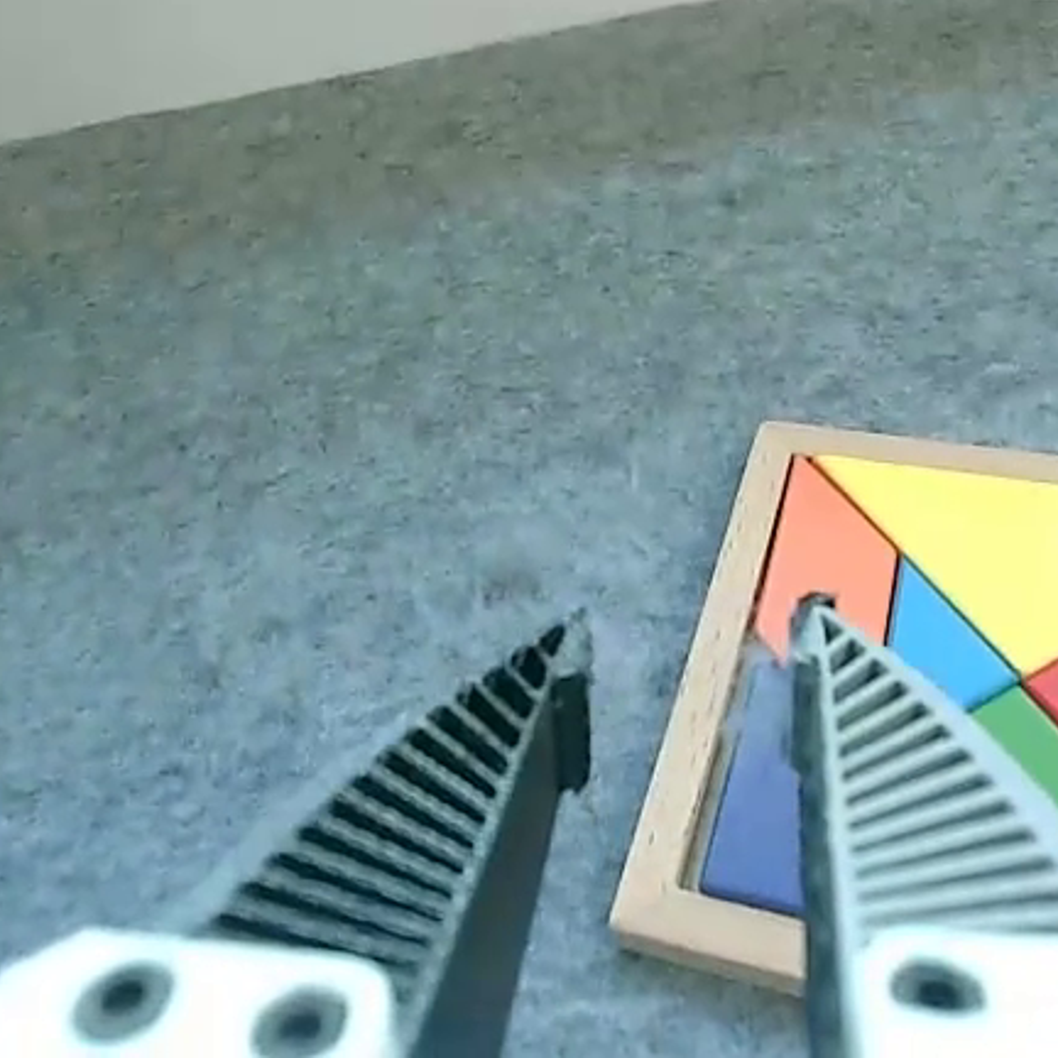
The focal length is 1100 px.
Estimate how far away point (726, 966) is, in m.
0.183
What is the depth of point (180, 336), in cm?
32.5
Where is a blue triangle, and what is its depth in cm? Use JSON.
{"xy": [936, 642], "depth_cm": 21.3}
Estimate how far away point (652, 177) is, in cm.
35.2
